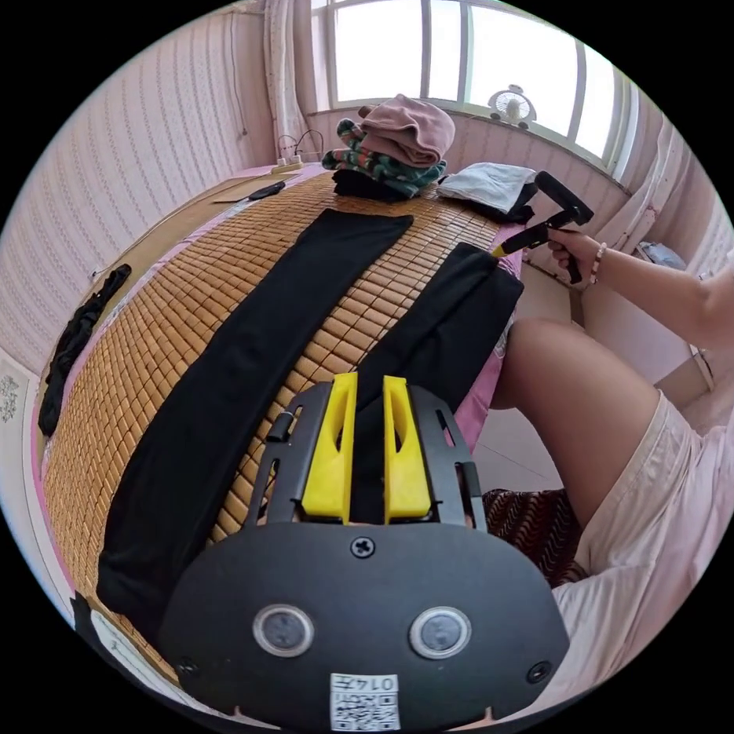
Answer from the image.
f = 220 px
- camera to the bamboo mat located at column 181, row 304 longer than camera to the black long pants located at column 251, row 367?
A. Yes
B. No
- A
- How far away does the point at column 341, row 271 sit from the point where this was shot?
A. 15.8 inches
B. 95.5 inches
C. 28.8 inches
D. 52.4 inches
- A
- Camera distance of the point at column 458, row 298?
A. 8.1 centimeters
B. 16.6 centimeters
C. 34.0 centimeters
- C
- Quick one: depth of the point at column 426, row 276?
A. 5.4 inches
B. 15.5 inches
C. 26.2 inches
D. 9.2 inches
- B
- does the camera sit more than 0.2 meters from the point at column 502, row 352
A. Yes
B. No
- A
